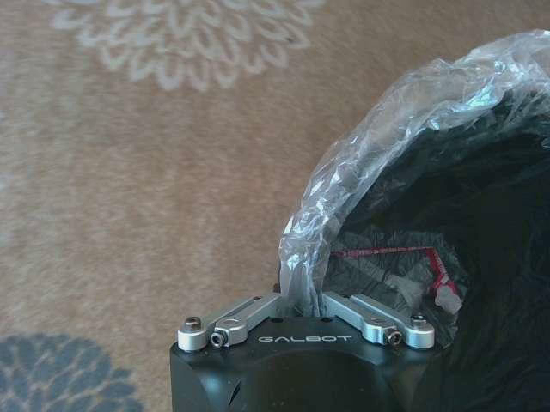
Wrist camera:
How far off is the spot at <42, 172> from whoever took this picture? In inches, please. Return JSON. Answer: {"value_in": 17.9}
Next, the distance between the spot at <164, 319> and the spot at <265, 110>. In inches, please. Return JSON. Answer: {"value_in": 13.4}
In this picture, how far from the camera is the spot at <23, 13>? In inches, please. Return JSON. Answer: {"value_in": 19.5}
Could you work out the distance between the spot at <42, 172> and the spot at <238, 264>? In inches, please. Return JSON. Answer: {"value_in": 11.6}
What is the distance between the camera and the spot at <164, 319>? In inches, please. Return JSON. Answer: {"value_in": 17.4}
Quick check: how far is the spot at <71, 118> from the spot at <192, 197>? In inches, please. Return JSON. Answer: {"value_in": 8.0}
What's the distance from my viewpoint to the spot at <238, 264>? In inches, please. Return JSON. Answer: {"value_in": 18.7}
